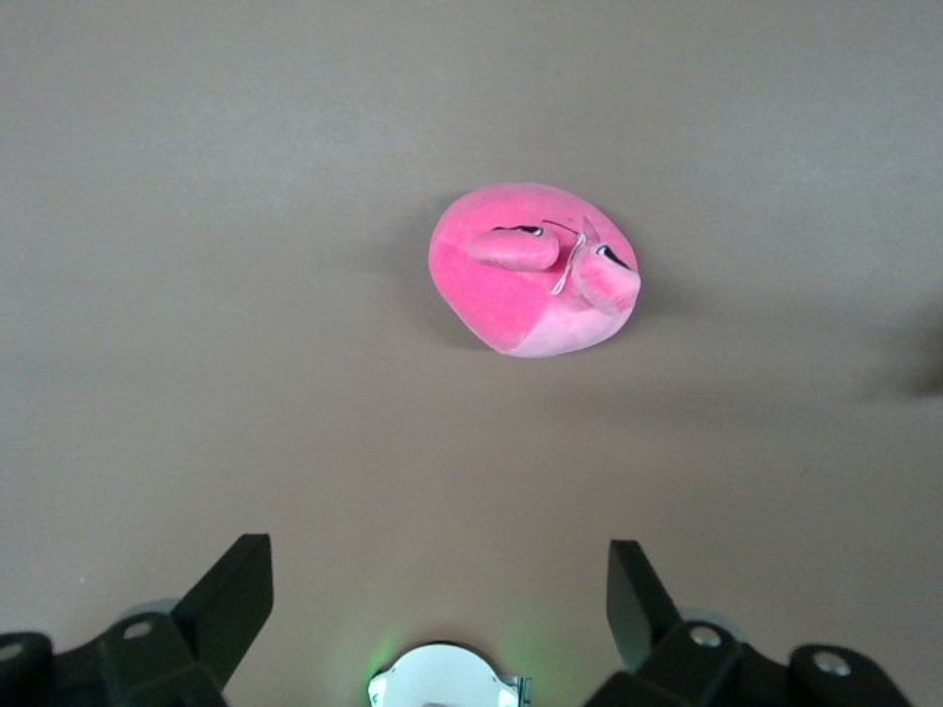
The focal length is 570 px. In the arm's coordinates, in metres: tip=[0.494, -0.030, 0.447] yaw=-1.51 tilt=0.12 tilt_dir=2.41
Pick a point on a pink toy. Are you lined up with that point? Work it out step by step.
Pink toy: pixel (532, 265)
Where the gripper would land: (502, 347)
Offset right in the picture ≈ 0.029 m
Offset up in the picture ≈ 0.084 m
Picture right, in the arm's axes = (cos(yaw), sin(yaw)) = (cos(-1.51), sin(-1.51)) = (0.061, -0.998)
Picture up, in the arm's axes = (-sin(yaw), cos(yaw)) = (0.998, 0.061)
Move = offset right × picture right + offset up × picture up = 0.029 × (0.061, -0.998) + 0.084 × (0.998, 0.061) = (0.086, -0.024) m
New position = tip + move = (0.494, -0.030) + (0.086, -0.024) = (0.580, -0.054) m
Length of the move = √(0.086² + (-0.024)²) = 0.089 m
Lined up (within 0.02 m)? 0.089 ≥ 0.02, so no
